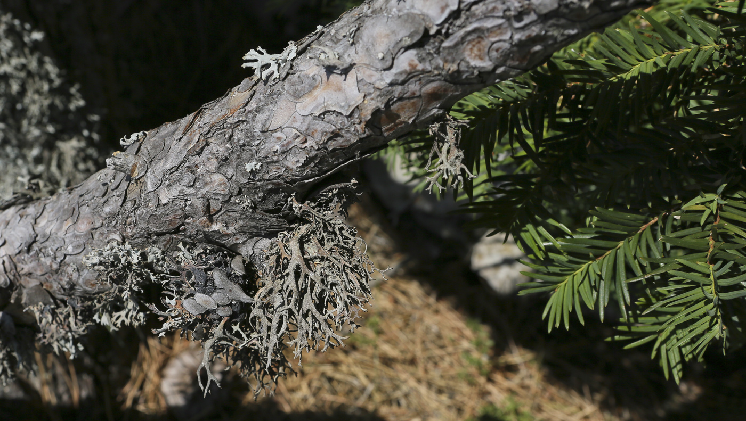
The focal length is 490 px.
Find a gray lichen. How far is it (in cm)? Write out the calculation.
Location: (311, 284)
Edge pixels: (267, 364), (333, 195)
Size in pixels = √((333 - 267)² + (364 - 195)²) = 181 px
Actual size ≈ 9.2 cm
Depth = focal length · actual size / size in pixels = 490 · 9.2 / 181 = 24.9 cm
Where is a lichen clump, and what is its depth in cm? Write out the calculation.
Location: (274, 299)
Edge pixels: (155, 332), (365, 256)
Size in pixels = √((365 - 155)² + (332 - 256)²) = 223 px
Actual size ≈ 11.5 cm
Depth = focal length · actual size / size in pixels = 490 · 11.5 / 223 = 25.3 cm
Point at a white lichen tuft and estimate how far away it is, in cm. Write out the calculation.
Location: (269, 61)
Edge pixels: (241, 66), (294, 55)
Size in pixels = √((294 - 241)² + (66 - 55)²) = 54 px
Actual size ≈ 2.6 cm
Depth = focal length · actual size / size in pixels = 490 · 2.6 / 54 = 23.6 cm
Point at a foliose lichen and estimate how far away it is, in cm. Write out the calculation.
Location: (447, 156)
Edge pixels: (445, 189), (448, 116)
Size in pixels = √((448 - 445)² + (189 - 116)²) = 73 px
Actual size ≈ 3.3 cm
Depth = focal length · actual size / size in pixels = 490 · 3.3 / 73 = 22.2 cm
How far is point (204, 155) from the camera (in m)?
0.24
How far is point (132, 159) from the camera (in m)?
0.27
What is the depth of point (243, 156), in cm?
23.7
